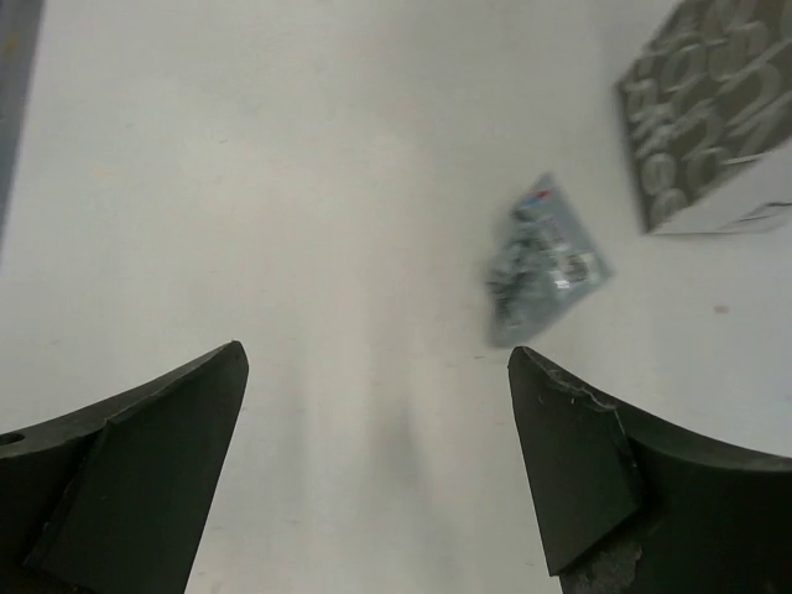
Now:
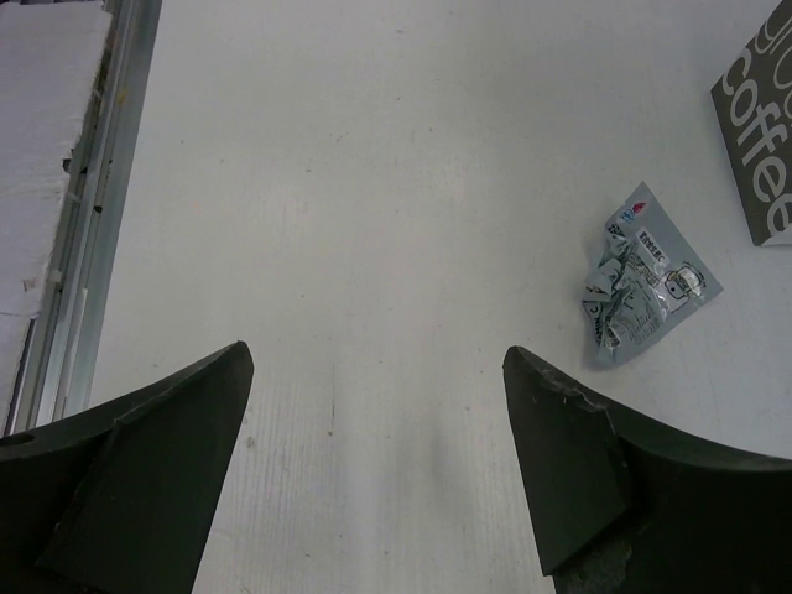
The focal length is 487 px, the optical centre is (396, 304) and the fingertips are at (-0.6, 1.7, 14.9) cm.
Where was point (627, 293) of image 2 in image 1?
[529, 276]
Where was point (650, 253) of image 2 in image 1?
[551, 238]
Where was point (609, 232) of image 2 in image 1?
[514, 217]
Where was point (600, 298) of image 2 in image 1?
[504, 280]
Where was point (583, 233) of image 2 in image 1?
[490, 218]
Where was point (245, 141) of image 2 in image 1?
[154, 106]
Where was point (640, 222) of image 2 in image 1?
[544, 209]
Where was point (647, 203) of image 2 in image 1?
[551, 191]
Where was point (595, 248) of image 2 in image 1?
[501, 232]
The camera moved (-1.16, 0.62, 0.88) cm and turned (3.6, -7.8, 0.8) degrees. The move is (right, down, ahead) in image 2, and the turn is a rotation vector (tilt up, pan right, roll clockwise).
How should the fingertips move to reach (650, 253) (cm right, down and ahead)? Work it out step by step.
Same point in image 1: (551, 238)
Lens distortion: small, but the shift is too small to rely on once the turn is undone
Depth ~ 30.6 cm
Right of the camera ~ 16.1 cm
Down from the camera ~ -3.3 cm
From the fingertips = (right, down, depth) - fingertips = (16.1, -3.3, 30.6) - (-0.6, 1.7, 14.9) = (16.7, -5.0, 15.7) cm
Between the fingers? no
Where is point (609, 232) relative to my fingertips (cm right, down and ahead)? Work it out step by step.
Same point in image 1: (514, 217)
Lens distortion: small, but the shift is too small to rely on once the turn is undone
Depth ~ 29.4 cm
Right of the camera ~ 13.0 cm
Down from the camera ~ -4.4 cm
From the fingertips = (right, down, depth) - fingertips = (13.0, -4.4, 29.4) - (-0.6, 1.7, 14.9) = (13.6, -6.1, 14.5) cm
Between the fingers? no
